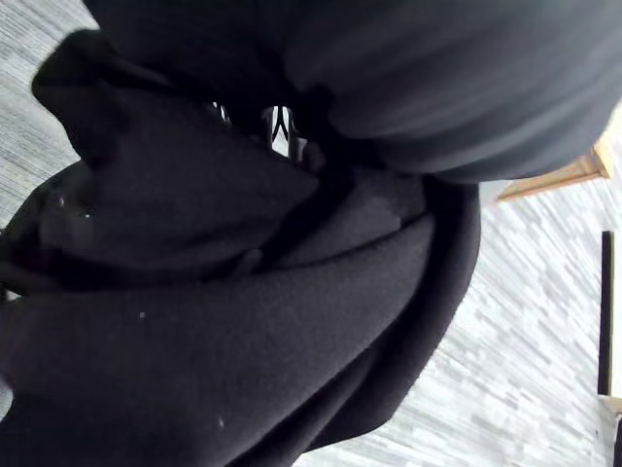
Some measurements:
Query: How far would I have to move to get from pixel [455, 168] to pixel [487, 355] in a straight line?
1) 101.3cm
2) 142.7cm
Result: 2)
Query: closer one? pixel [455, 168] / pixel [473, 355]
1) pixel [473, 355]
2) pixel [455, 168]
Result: 2)
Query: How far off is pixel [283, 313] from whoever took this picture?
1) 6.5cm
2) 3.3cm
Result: 1)
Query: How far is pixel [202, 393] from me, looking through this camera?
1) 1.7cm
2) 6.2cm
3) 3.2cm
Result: 2)
